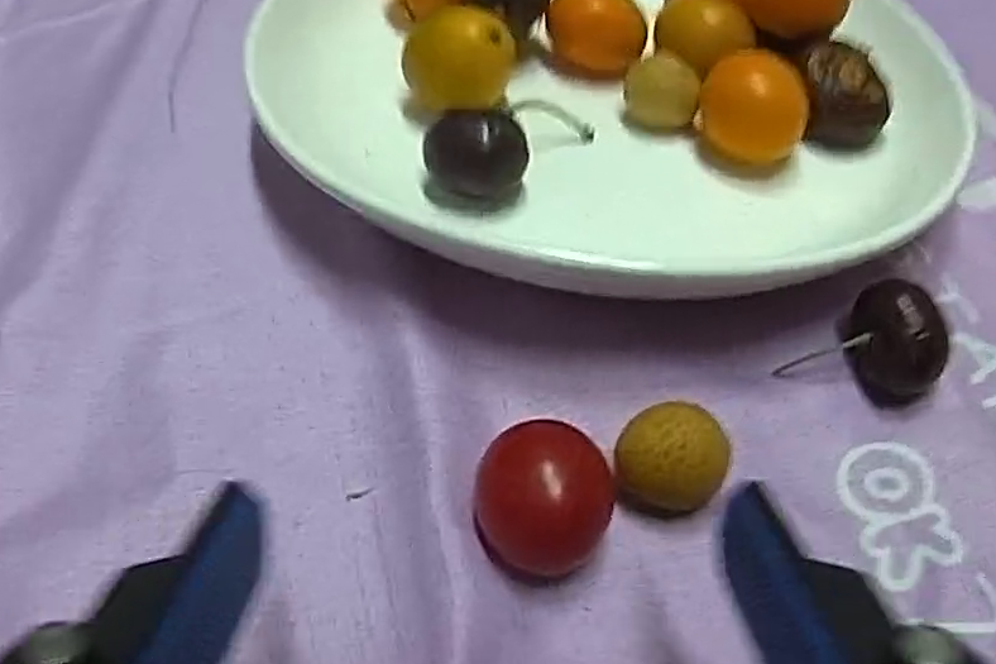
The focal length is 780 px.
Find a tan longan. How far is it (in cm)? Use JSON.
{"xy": [674, 457], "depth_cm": 15.9}
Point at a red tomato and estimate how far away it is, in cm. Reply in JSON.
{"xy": [541, 498], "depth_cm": 14.8}
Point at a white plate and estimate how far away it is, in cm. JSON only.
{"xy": [908, 208], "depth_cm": 20.1}
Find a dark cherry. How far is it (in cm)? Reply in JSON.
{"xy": [901, 340], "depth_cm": 17.6}
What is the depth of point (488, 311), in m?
0.208
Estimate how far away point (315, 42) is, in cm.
27.0
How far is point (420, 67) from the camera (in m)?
0.241
